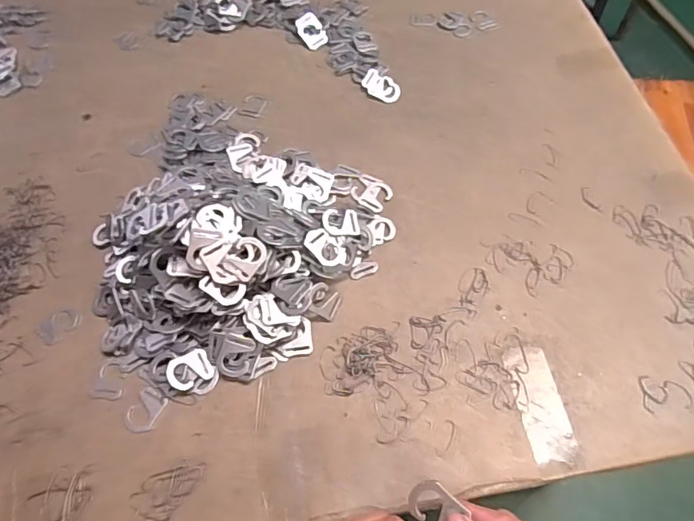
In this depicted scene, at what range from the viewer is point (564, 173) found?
647mm

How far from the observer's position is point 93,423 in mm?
525

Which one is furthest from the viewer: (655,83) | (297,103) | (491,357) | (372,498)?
(655,83)

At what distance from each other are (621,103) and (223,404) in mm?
662

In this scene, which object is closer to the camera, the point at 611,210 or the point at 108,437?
the point at 108,437

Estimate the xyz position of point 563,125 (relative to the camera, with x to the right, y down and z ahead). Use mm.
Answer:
(302, -189, 676)

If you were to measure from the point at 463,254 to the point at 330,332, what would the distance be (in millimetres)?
189

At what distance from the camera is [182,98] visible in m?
0.732

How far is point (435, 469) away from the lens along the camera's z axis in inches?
18.99

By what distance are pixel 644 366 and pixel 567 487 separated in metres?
0.809

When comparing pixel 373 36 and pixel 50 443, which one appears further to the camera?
pixel 373 36

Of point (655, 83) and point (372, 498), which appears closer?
point (372, 498)

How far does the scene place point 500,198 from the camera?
0.632 metres

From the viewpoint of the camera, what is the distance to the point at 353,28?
792 millimetres

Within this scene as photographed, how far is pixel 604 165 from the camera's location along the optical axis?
64.6cm

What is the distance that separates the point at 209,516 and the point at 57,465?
170mm

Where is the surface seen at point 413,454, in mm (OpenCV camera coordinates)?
(68, 195, 490)

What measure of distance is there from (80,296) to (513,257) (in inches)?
20.44

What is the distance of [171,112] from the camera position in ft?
2.328

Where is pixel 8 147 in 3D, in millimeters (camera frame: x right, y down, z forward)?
(-474, -158, 695)

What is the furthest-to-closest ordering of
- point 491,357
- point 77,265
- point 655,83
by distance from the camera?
point 655,83 → point 77,265 → point 491,357

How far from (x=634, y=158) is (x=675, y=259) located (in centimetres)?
14.9

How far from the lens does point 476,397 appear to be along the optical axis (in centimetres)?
51.3
